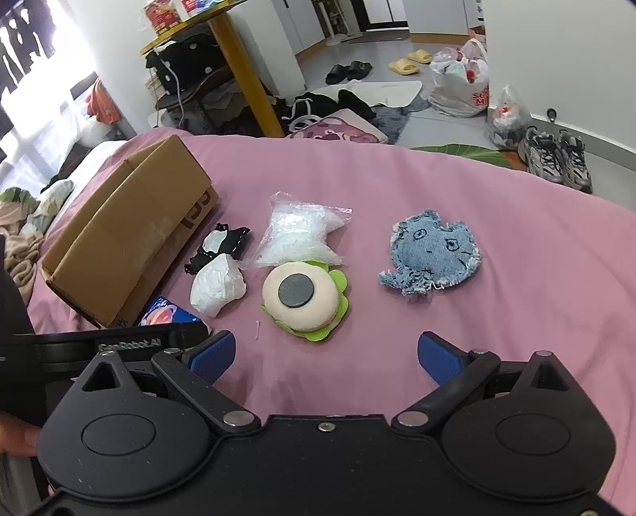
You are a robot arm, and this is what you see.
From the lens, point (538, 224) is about 17.8 cm away.
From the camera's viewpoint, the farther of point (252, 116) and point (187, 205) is point (252, 116).
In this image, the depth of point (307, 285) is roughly 19.3 cm.
